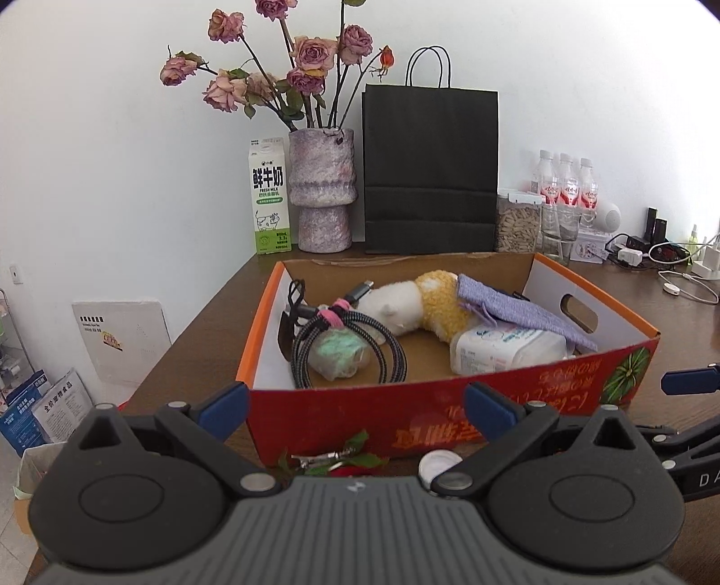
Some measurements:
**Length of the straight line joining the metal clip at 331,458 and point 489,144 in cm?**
roughly 58.7 centimetres

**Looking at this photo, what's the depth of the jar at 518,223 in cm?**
roughly 60.9 centimetres

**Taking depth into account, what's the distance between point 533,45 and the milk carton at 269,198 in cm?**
roughly 71.0 centimetres

